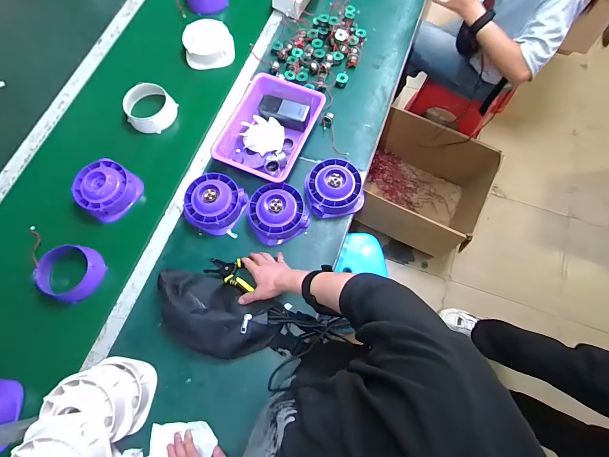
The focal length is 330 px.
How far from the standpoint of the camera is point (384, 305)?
0.40 metres

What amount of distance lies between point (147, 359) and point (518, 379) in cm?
112.7

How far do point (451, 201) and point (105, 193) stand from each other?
4.483 ft

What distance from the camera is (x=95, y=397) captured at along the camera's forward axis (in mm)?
571

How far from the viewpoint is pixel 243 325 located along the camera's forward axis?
0.66 meters

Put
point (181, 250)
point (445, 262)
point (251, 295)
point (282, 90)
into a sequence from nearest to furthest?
point (251, 295) → point (181, 250) → point (282, 90) → point (445, 262)

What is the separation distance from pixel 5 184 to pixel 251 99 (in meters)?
0.64

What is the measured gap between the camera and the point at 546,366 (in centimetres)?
88.5

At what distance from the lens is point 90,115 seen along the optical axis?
0.89m

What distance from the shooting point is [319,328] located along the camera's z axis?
696mm

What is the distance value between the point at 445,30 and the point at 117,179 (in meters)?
1.16

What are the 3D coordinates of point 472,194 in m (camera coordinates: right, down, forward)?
(0.673, -0.138, 1.334)

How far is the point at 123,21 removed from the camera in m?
0.98

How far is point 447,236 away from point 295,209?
2.639ft

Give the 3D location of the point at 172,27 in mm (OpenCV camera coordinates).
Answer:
(-394, -598, 992)

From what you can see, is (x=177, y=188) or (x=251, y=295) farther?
(x=177, y=188)

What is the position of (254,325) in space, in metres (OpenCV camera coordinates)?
(-0.100, 0.194, 0.670)

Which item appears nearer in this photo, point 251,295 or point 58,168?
point 251,295

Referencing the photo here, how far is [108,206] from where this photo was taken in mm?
774

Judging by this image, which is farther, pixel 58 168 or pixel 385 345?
pixel 58 168

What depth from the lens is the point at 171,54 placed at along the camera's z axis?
0.97m

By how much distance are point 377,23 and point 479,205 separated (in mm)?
734

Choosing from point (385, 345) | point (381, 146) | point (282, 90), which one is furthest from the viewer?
point (381, 146)
